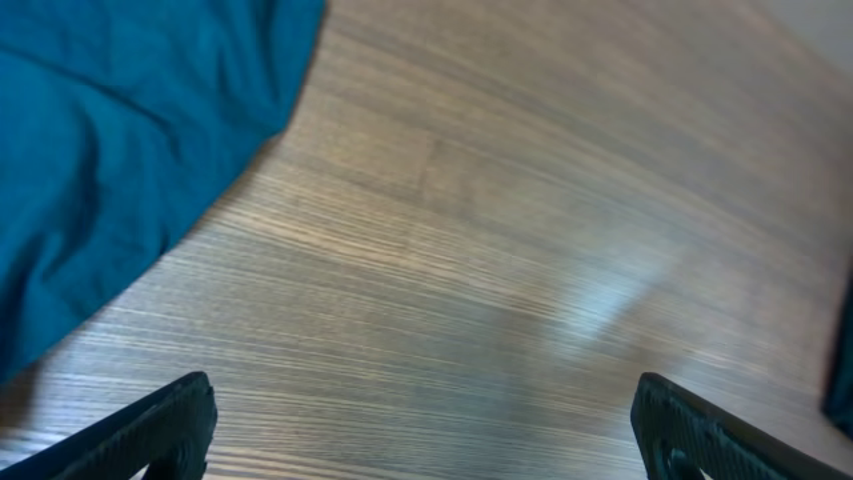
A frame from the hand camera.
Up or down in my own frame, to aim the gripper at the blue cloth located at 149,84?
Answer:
up
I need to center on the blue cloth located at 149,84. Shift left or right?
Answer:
left
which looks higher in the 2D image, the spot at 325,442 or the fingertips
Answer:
the fingertips
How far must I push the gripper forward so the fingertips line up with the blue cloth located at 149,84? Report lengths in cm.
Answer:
16
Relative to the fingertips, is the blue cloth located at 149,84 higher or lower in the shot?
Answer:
higher
